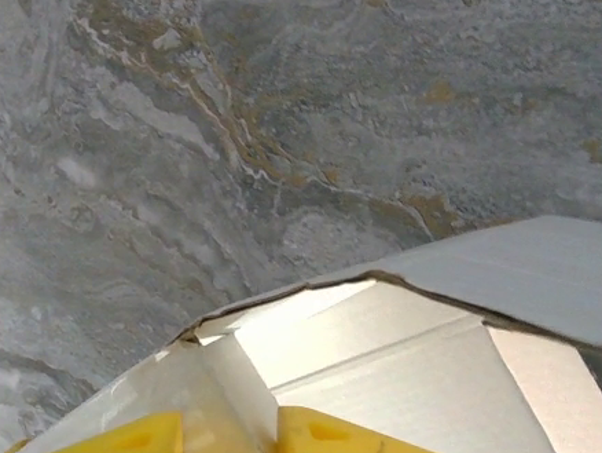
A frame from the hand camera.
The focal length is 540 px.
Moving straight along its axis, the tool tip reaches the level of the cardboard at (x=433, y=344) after 79 millimetres.
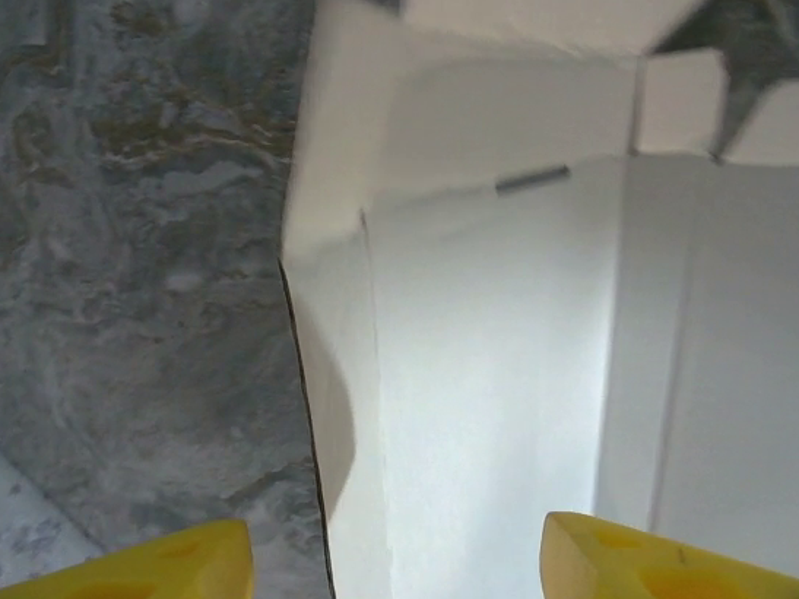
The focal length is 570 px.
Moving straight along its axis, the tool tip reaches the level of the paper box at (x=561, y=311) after 138 millimetres.
